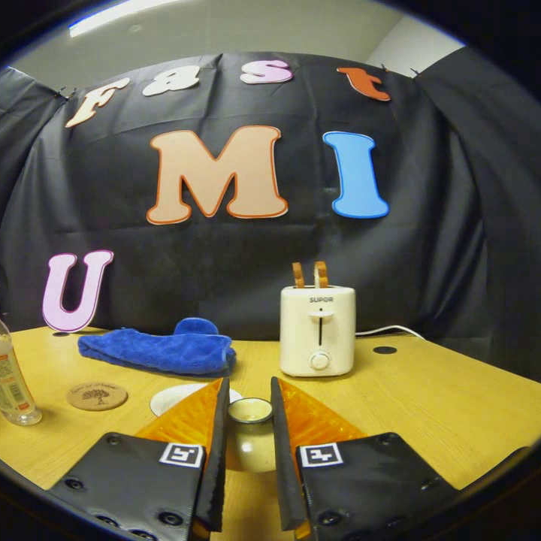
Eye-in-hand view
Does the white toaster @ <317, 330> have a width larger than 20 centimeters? No
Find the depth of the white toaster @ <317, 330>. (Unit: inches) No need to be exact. The camera is 14 inches from the white toaster @ <317, 330>.
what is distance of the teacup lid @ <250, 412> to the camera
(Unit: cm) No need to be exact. Somewhere near 11 centimeters.
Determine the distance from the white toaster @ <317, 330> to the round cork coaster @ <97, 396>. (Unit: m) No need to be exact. Somewhere around 0.36 meters.
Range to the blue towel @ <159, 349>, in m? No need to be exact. Estimated at 0.43 meters.
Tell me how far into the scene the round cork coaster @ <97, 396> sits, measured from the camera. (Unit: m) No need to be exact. 0.25 meters or so.
